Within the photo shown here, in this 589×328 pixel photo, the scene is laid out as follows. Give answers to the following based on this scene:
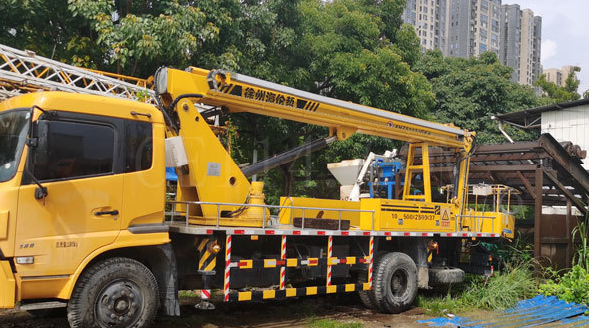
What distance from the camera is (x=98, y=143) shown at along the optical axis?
642cm

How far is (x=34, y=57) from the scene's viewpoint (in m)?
10.1

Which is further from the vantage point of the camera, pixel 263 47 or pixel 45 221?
pixel 263 47

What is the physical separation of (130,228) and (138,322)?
1.10m

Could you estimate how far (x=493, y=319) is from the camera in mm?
8882

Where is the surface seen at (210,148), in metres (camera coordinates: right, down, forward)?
(-1.16, -0.22, 7.51)

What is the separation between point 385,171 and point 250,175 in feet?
16.4

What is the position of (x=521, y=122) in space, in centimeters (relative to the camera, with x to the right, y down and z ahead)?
(897, -166, 2141)

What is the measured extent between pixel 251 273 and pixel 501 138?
69.0ft

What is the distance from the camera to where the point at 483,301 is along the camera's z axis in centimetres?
995

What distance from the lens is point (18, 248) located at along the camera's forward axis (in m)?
5.77

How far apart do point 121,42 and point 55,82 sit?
2234 mm

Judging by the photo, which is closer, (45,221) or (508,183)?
(45,221)

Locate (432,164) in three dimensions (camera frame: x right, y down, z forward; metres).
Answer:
(3.34, 0.00, 13.11)

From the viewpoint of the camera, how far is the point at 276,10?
50.2 ft

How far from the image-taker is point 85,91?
33.8ft

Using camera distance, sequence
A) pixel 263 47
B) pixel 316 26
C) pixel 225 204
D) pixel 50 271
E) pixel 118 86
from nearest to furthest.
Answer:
pixel 50 271, pixel 225 204, pixel 118 86, pixel 263 47, pixel 316 26

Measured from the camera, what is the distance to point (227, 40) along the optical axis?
46.4 ft

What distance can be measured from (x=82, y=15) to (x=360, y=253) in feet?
27.0

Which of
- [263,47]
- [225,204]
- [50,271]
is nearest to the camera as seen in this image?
[50,271]

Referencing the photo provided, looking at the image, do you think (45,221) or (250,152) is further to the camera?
(250,152)

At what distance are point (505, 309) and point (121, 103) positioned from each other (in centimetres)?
738

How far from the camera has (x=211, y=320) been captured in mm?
8127
